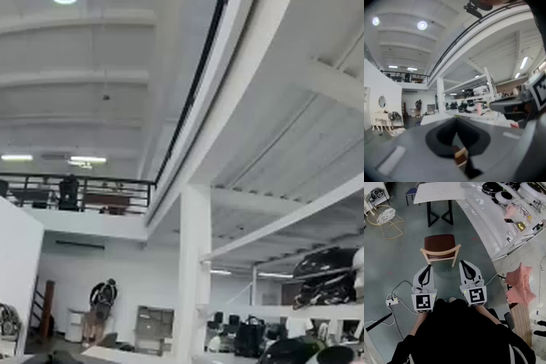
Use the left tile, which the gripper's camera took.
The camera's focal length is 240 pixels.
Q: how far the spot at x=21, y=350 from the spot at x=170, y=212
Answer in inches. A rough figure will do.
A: 105 in
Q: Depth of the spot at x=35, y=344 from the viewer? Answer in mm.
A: 2699 mm
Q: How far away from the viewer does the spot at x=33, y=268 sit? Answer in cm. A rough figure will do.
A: 243 cm
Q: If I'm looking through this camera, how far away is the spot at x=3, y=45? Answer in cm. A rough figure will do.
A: 405 cm
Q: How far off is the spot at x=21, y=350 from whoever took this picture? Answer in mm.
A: 1954 mm
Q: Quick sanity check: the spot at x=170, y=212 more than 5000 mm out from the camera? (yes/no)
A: no
